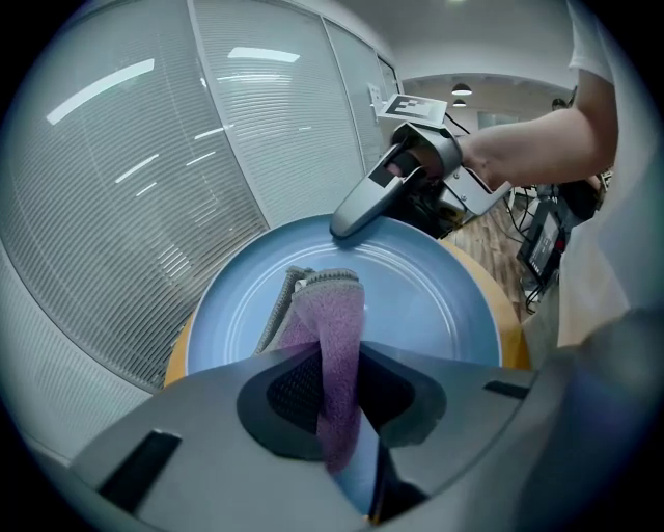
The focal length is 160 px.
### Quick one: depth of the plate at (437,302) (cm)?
10.8 cm

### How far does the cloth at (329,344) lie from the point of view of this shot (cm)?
7.2 cm

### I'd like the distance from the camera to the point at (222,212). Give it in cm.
59.8 cm

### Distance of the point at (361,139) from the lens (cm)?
120.6 cm

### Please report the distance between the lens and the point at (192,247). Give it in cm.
52.5 cm

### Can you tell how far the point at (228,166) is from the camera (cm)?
55.5 cm

